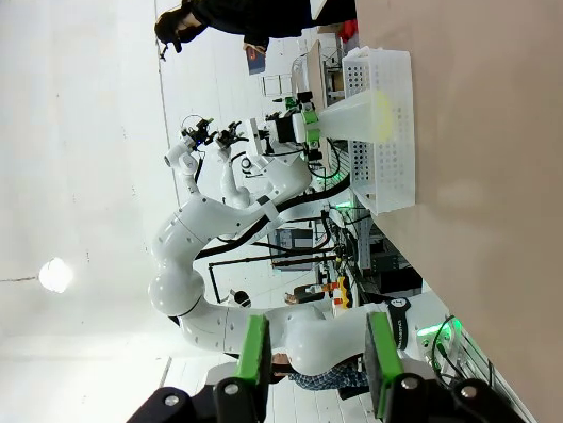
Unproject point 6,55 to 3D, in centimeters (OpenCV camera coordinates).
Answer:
(-358.2, -205.4, 380.8)

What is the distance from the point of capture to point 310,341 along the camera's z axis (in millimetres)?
779

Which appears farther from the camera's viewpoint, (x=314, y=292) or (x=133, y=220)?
(x=133, y=220)

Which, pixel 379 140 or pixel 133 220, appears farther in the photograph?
pixel 133 220

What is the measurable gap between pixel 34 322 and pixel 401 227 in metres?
5.42

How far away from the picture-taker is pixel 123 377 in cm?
341.8

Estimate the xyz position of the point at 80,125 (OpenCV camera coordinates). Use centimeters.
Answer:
(-246.3, -107.2, 420.6)

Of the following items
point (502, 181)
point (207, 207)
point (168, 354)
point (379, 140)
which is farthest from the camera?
point (168, 354)

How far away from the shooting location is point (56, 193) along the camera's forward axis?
4.36 m

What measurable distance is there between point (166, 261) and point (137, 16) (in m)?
4.27

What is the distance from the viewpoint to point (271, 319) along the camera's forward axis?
881 millimetres

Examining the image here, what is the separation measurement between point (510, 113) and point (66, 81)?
16.176 feet

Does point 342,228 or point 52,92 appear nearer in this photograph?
point 342,228

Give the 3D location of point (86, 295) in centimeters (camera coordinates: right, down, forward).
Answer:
(-269.2, 111.6, 475.2)

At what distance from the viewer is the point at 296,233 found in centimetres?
271.6

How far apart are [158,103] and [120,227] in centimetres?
159.9

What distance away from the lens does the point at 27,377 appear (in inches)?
131.79

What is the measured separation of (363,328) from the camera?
2.699 feet

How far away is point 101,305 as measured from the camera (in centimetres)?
481.9

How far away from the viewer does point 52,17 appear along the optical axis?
3.81m

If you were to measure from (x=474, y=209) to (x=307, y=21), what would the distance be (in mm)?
1738

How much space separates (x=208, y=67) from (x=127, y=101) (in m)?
1.04

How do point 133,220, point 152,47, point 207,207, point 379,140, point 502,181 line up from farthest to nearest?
point 133,220
point 152,47
point 207,207
point 379,140
point 502,181
